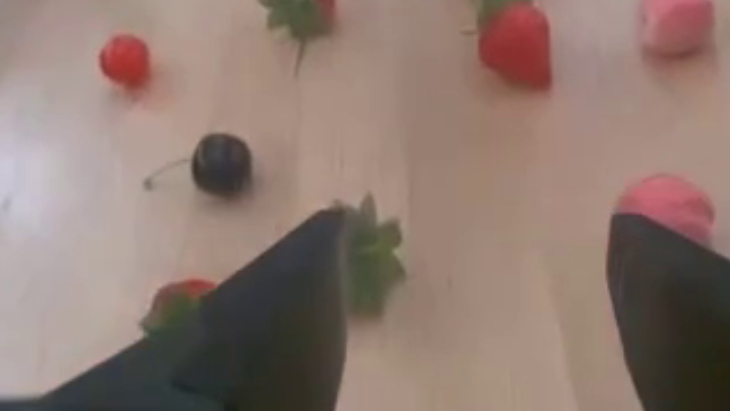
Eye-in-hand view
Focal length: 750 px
is the surface at x=271, y=308 closer than 4.1 cm to the camera
(Y/N)

N

Which has more distance from the camera: the surface at x=105, y=206 or the surface at x=643, y=98?

surface at x=105, y=206

Give me the range from the camera to the surface at x=294, y=15. [cm] Leave out the unit.

37.2

please estimate depth for the surface at x=289, y=84
[cm] Leave out the unit.

36.2

How far into the scene is the surface at x=266, y=329, counting from the camera? [cm] Leave out the unit.

7.2

Tell me the distance from the viewpoint to the surface at x=486, y=287. [cm] Leave out the unit.

25.8

Estimate, in the real 3D scene, the distance from the surface at x=486, y=287 to the surface at x=271, y=308. [cm] Leave out the unit.

19.0

